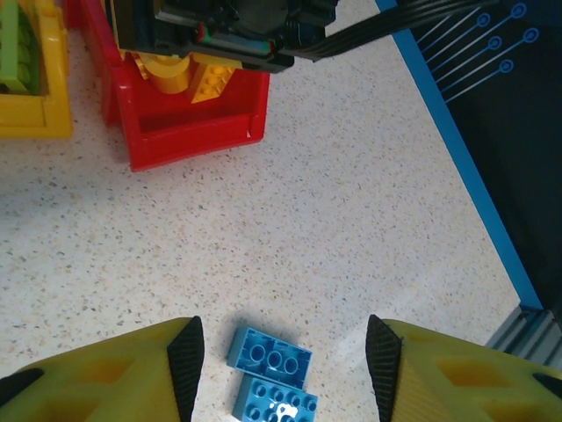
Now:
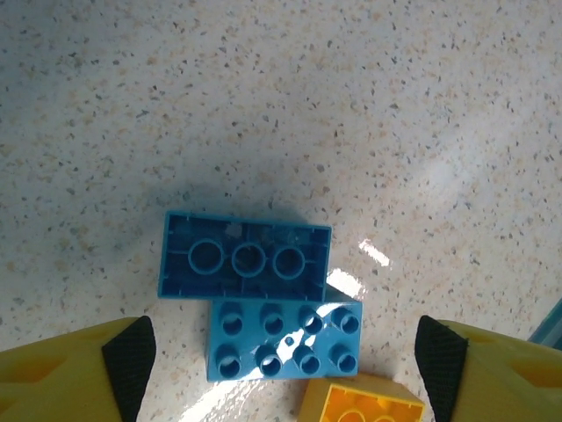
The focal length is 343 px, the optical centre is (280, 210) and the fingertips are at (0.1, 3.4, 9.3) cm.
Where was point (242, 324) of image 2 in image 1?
[266, 392]
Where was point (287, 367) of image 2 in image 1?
out of view
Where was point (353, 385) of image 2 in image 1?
out of view
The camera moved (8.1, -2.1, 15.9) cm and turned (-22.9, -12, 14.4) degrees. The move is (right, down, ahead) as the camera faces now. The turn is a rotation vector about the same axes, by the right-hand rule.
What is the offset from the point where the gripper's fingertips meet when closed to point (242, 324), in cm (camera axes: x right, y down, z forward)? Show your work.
Match in image 1: (266, 392)
Lens distortion: small
With the camera's turn undone = (266, 392) rotated by (22.9, 12, -14.4) degrees = (362, 233)
Disparity in x = 362 - 242 = 120 px
Pixels from centre = 362 - 280 = 82 px
Depth = (focal length * move right - pixels from centre * move ahead) / disparity = (343 * 8.1 - 82 * 15.9) / 120 = (2778.3 - 1303.8) / 120 = 1474.5 / 120 = 12.3 cm
Right of the camera = (x - centre x) * depth / focal length = (242 - 280) * 12.3 / 343 = -1.4 cm
Down from the camera = (y - centre y) * depth / focal length = (324 - 210) * 12.3 / 343 = 4.1 cm
Offset = (right, down, depth) - fingertips = (-1.4, 4.1, 12.3) - (0.1, 3.4, 9.3) = (-1.5, 0.7, 3.0) cm
Is that point where the fingertips would close? no
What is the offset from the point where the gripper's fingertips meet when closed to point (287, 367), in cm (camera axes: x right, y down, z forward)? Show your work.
Match in image 1: out of view, so can't triangulate
Depth by eye ≈ 13.7 cm
Right of the camera = (x - centre x) * depth / focal length = (287 - 280) * 13.7 / 343 = 0.3 cm
Down from the camera = (y - centre y) * depth / focal length = (367 - 210) * 13.7 / 343 = 6.3 cm
Offset = (right, down, depth) - fingertips = (0.3, 6.3, 13.7) - (0.1, 3.4, 9.3) = (0.2, 2.9, 4.4) cm
Is that point where the fingertips would close? no
